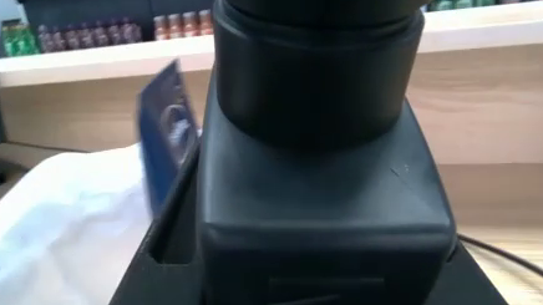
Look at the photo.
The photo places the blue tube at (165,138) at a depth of 20.1 cm.
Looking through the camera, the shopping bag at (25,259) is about 25.3 cm away.
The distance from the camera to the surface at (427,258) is 5.8 cm.
